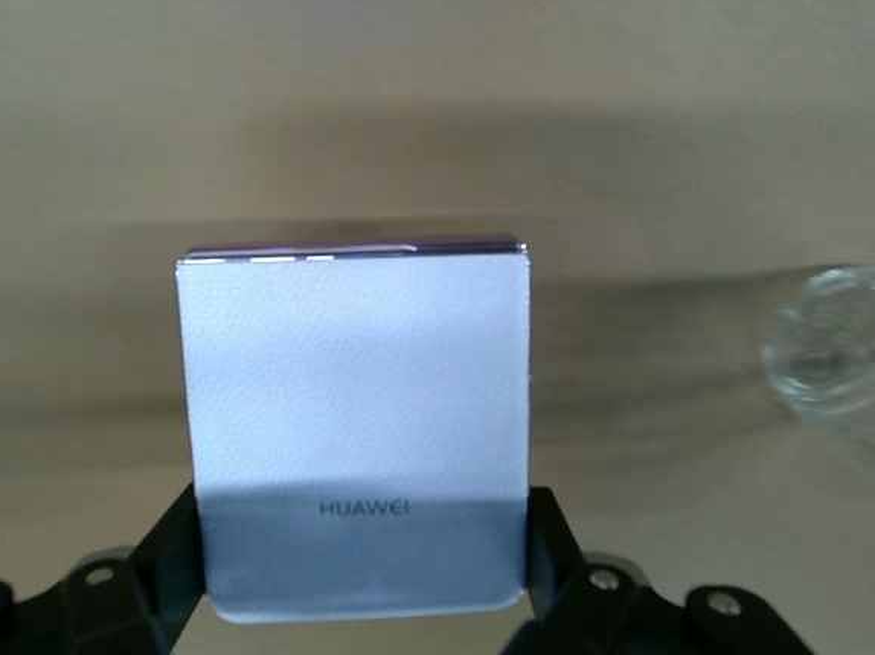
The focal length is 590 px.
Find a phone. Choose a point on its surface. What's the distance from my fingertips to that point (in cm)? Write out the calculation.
Where the fingertips would meet: at (376, 506), depth ~ 16.4 cm
Phone: at (358, 372), depth ~ 12.6 cm
Forward = object depth - fingertip depth = 12.6 - 16.4 = -3.8 cm
Right of the fingertips ~ -0.1 cm
Down from the fingertips ~ -4.3 cm
Straight-line distance = sqrt(forward**2 + right**2 + down**2) = sqrt((-3.8)**2 + (-0.1)**2 + (-4.3)**2) = 5.7 cm
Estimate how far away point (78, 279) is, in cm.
19.2
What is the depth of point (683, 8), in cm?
18.4
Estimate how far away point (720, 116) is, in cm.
19.7
